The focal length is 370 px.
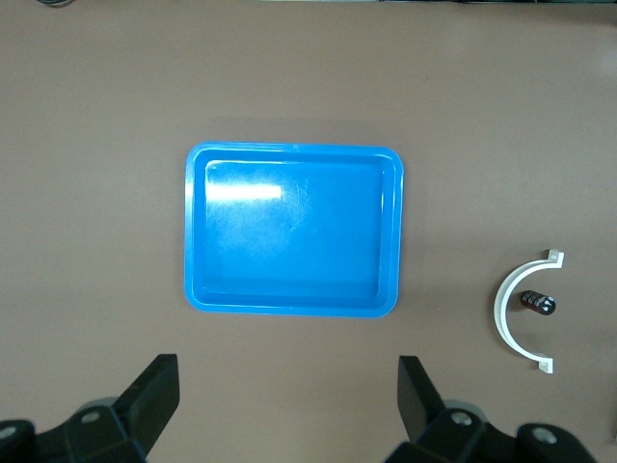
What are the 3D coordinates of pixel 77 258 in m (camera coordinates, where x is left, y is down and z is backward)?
(0.385, 0.038, -0.609)

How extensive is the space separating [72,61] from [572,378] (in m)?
0.967

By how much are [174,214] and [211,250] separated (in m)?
0.084

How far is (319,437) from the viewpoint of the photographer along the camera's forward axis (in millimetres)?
629

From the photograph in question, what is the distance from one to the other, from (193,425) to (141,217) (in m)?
0.360

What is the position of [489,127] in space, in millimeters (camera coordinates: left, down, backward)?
(-284, -173, -594)

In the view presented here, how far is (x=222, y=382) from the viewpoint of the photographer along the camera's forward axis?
0.622 m

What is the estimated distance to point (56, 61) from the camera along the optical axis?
58.9 cm

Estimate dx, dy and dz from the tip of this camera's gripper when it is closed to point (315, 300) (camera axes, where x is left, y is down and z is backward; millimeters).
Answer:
(-17, 42, -441)

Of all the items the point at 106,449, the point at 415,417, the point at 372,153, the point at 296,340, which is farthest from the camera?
the point at 296,340

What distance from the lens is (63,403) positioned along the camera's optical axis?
0.625 metres

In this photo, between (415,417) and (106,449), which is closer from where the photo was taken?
(106,449)

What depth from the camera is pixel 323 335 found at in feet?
2.022

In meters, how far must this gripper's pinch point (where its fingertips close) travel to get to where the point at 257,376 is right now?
0.495

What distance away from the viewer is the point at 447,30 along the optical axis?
1.919 ft

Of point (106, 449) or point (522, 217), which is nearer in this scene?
point (106, 449)

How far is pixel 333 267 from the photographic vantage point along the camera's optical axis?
609 millimetres

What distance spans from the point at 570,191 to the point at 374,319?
0.379 meters

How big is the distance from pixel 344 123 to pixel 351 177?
8.6cm

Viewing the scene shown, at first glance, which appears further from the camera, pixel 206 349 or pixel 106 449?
pixel 206 349

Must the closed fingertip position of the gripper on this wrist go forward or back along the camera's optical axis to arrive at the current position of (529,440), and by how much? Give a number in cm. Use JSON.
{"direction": "back", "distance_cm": 7.0}

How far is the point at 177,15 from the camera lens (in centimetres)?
58.4

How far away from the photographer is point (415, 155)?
598 millimetres

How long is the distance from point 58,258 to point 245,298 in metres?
0.317

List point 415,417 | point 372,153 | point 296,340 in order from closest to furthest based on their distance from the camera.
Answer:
point 415,417
point 372,153
point 296,340

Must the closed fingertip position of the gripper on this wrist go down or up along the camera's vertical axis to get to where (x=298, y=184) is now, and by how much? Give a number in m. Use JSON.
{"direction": "up", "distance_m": 0.144}

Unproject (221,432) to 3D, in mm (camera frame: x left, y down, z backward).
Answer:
(153, 333, -628)
